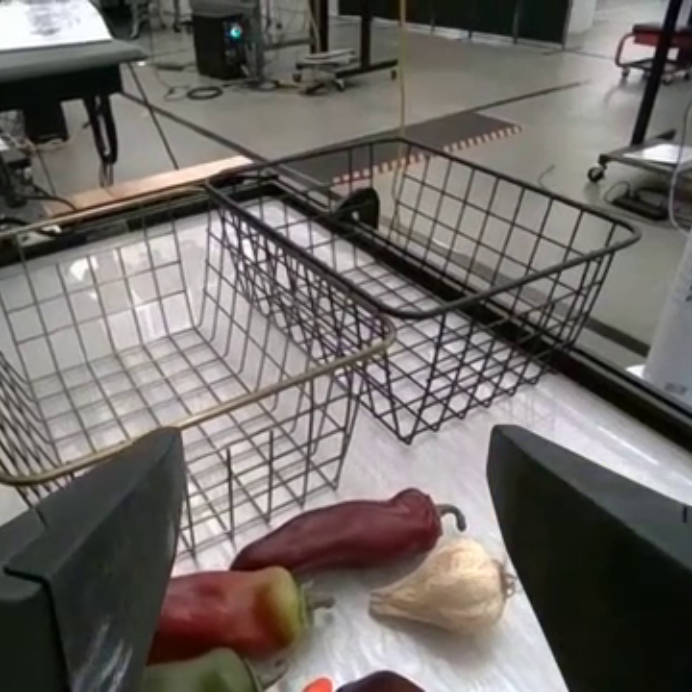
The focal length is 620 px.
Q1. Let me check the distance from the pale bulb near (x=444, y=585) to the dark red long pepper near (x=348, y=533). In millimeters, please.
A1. 59 mm.

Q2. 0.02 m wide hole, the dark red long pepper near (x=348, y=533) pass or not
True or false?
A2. False.

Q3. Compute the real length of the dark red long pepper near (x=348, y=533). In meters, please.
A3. 0.120 m.

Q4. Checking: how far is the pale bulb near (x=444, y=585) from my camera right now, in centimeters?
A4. 31.4 cm.

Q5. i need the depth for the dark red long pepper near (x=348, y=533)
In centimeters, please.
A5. 35.0 cm.

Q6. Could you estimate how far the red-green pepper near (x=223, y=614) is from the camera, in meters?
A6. 0.315 m.

